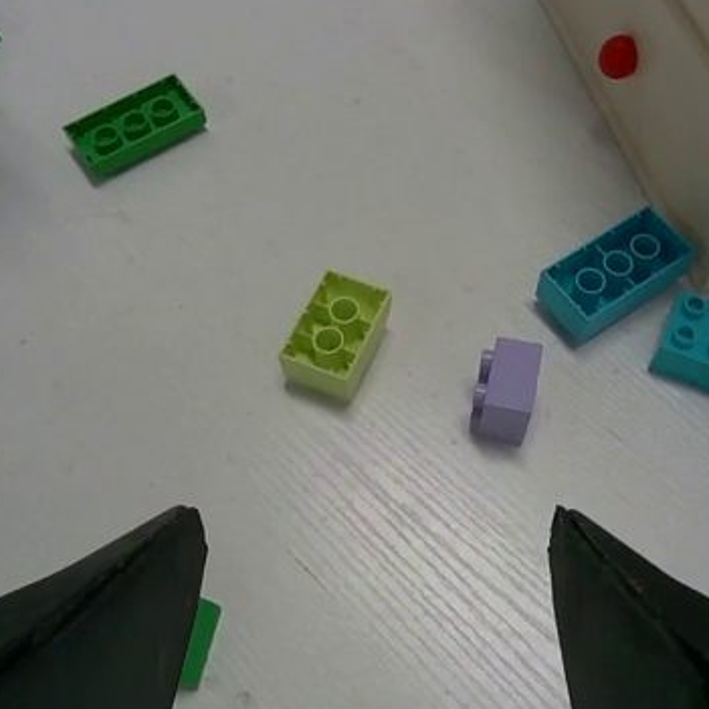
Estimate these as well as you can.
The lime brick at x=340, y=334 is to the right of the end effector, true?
no
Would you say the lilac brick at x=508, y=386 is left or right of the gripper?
right
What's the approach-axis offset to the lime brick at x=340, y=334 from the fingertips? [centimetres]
16.3 cm
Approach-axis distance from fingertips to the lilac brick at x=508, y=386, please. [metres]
0.132 m
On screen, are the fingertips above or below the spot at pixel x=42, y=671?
above
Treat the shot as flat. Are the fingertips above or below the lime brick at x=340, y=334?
below
